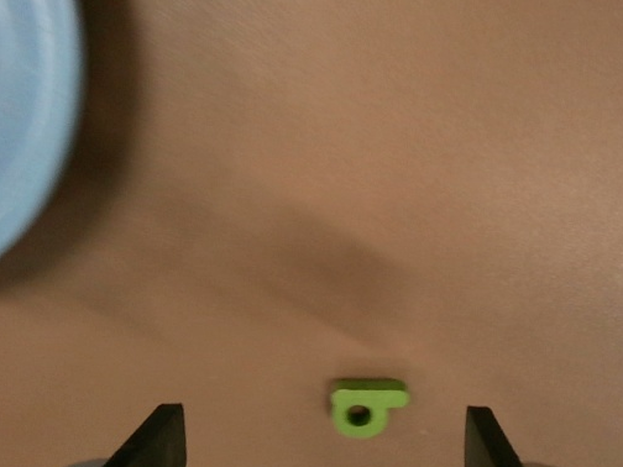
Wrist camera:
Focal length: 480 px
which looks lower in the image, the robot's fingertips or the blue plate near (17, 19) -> The robot's fingertips.
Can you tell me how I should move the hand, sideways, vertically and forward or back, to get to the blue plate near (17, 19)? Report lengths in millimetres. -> Left: 112 millimeters, up: 146 millimeters, forward: 21 millimeters.
